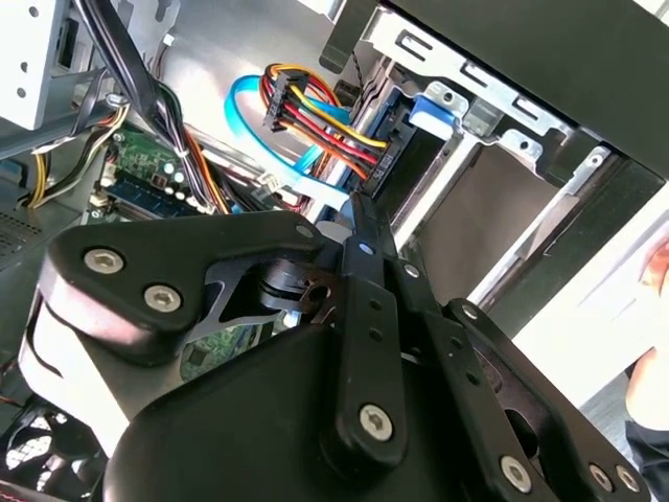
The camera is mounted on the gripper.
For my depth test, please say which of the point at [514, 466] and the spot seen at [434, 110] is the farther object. The spot seen at [434, 110]
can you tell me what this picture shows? a black robotic gripper reaching into an open computer case with cables and green circuit boards inside.
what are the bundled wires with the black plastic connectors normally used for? they carry electrical power to parts inside a computer.
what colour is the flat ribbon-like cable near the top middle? light blue
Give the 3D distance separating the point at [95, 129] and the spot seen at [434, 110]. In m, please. About 0.272 metres
